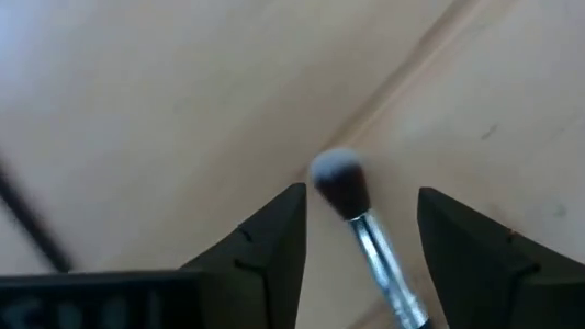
Estimate the distance from the fingertips to the brush at (337, 176). In mm, please. No need to be exact. Return JSON.
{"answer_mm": 25}

